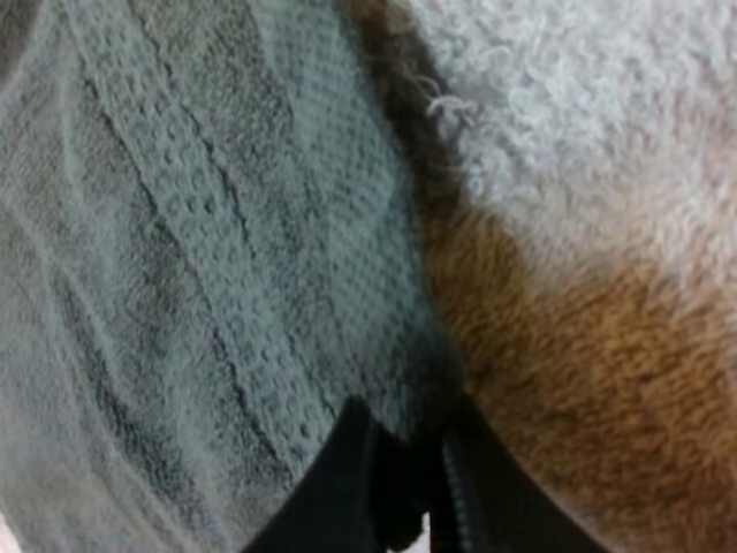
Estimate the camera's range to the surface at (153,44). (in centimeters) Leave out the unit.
13.9
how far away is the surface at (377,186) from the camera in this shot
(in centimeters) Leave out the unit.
11.2
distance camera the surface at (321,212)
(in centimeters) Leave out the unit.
12.2
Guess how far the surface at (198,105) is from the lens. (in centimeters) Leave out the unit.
13.6
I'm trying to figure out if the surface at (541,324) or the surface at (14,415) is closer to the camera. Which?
surface at (541,324)
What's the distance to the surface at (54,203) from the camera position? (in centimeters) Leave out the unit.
17.7
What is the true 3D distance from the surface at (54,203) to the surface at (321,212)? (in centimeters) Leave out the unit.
9.0
